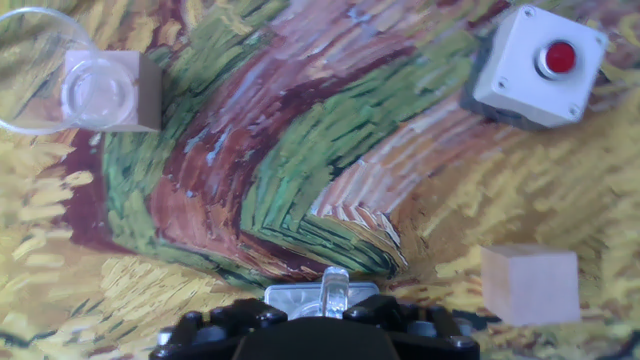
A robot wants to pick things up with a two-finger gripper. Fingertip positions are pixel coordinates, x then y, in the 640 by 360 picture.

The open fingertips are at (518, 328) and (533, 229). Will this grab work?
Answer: Yes

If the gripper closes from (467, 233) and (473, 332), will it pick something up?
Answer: No

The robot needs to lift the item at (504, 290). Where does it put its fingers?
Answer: [[494, 319], [556, 241]]

